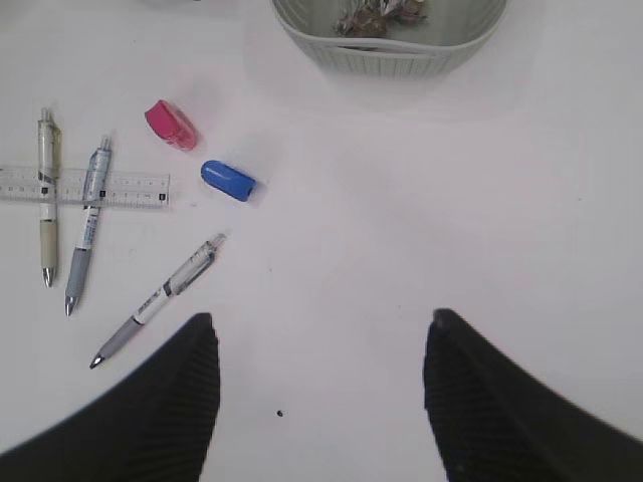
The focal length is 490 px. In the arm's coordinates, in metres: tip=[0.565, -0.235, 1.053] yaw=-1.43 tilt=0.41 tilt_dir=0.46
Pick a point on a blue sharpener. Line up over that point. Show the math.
Blue sharpener: pixel (224, 178)
Where the gripper would land: (359, 242)
Offset right in the picture ≈ -0.098 m
Offset up in the picture ≈ 0.049 m
Picture right, in the arm's axes = (cos(yaw), sin(yaw)) = (cos(-1.43), sin(-1.43)) = (0.140, -0.990)
Picture up, in the arm's axes = (-sin(yaw), cos(yaw)) = (0.990, 0.140)
Move = offset right × picture right + offset up × picture up = -0.098 × (0.140, -0.990) + 0.049 × (0.990, 0.140) = (0.035, 0.104) m
New position = tip + move = (0.565, -0.235) + (0.035, 0.104) = (0.600, -0.131) m
Distance to move = √(0.035² + 0.104²) = 0.110 m
Already lined up (within 0.02 m)? 0.110 ≥ 0.02, so no
